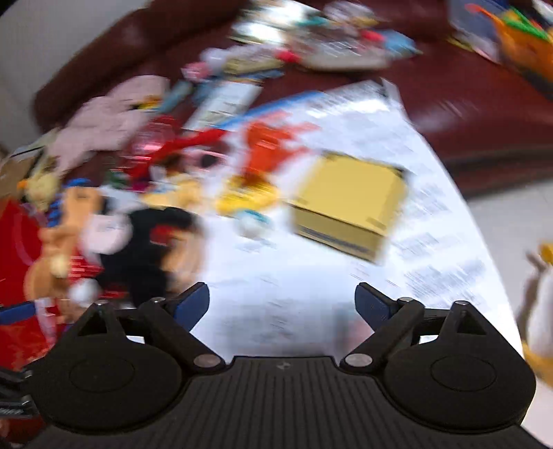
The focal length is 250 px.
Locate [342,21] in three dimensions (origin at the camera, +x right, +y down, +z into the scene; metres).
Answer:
(0.183, -0.629, 0.608)

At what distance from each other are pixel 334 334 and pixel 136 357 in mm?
224

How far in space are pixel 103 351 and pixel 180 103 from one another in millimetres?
892

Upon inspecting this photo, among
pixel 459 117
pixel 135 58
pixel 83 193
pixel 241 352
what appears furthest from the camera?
pixel 135 58

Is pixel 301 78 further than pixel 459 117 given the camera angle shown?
Yes

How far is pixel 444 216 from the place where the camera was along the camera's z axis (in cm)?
27.2

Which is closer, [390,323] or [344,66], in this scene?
[390,323]

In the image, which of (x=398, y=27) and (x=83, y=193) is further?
(x=398, y=27)

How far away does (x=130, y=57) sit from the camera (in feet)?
2.561

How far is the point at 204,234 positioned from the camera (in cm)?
35.7

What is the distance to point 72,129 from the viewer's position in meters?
0.753

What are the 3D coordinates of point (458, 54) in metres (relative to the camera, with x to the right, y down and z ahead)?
(0.565, -0.550, 0.558)

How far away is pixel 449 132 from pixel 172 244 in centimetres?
57.3

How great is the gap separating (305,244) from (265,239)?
5.2cm

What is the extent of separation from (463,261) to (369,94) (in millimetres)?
317

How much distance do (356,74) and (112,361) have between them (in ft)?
2.426

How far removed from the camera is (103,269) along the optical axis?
0.725 ft

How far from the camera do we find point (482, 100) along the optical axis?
0.437m

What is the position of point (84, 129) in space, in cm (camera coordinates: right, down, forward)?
(-79.9, -38.0, 75.3)

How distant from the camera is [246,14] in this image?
0.686 meters

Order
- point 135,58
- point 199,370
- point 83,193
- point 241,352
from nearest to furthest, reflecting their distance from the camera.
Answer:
point 199,370
point 241,352
point 83,193
point 135,58

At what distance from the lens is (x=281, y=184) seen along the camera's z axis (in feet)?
1.215

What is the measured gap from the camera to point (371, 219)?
0.231 metres
